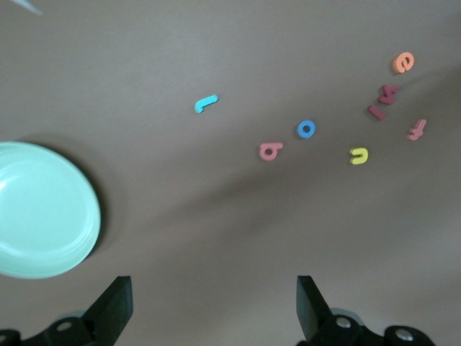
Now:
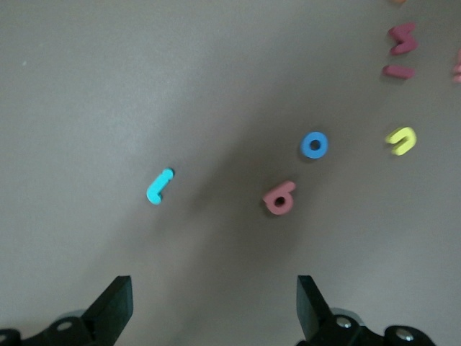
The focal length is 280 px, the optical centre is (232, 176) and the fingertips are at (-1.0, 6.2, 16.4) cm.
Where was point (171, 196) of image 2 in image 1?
[208, 113]
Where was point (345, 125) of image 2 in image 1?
[330, 127]
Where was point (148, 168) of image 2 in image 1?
[205, 89]
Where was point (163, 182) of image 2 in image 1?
[209, 101]
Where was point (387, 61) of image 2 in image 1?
[373, 103]
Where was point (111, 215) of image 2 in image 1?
[167, 105]
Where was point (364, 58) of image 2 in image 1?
[360, 94]
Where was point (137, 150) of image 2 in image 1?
[204, 75]
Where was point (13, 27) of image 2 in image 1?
out of view
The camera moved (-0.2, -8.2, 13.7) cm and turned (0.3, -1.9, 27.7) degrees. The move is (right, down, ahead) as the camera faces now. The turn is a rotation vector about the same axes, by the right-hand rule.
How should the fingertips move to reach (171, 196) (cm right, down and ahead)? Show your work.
Match in image 1: (208, 113)
Lens distortion: small
Corrected for the turn = (208, 113) rotated by (-0.3, 1.9, -27.7) degrees = (191, 131)
Disparity in y = 131 - 196 = -65 px
Pixels from centre = 131 - 176 = -45 px
Depth = (focal length × move down - pixels from centre × move ahead) / disparity = (280 × (-8.2) - (-45) × 13.7) / (-65) = (-2296 - (-616.5)) / (-65) = -1679.5 / (-65) = 25.8 cm
Right of the camera = (x - centre x) × depth / focal length = (171 - 232) × 25.8 / 280 = -5.6 cm
Down from the camera = (y - centre y) × depth / focal length = (196 - 176) × 25.8 / 280 = 1.8 cm
Offset = (right, down, depth) - fingertips = (-5.6, 1.8, 25.8) - (-1.0, 6.2, 16.4) = (-4.6, -4.4, 9.4) cm
Between the fingers? no
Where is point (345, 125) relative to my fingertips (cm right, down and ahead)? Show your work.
Match in image 1: (330, 127)
Lens distortion: small
Corrected for the turn = (330, 127) rotated by (-0.3, 1.9, -27.7) degrees = (306, 85)
Disparity in y = 85 - 125 = -40 px
Pixels from centre = 85 - 176 = -91 px
Depth = (focal length × move down - pixels from centre × move ahead) / disparity = (280 × (-8.2) - (-91) × 13.7) / (-40) = (-2296 - (-1246.7)) / (-40) = -1049.3 / (-40) = 26.2 cm
Right of the camera = (x - centre x) × depth / focal length = (345 - 232) × 26.2 / 280 = 10.6 cm
Down from the camera = (y - centre y) × depth / focal length = (125 - 176) × 26.2 / 280 = -4.8 cm
Offset = (right, down, depth) - fingertips = (10.6, -4.8, 26.2) - (-1.0, 6.2, 16.4) = (11.6, -11.0, 9.8) cm
Between the fingers? no
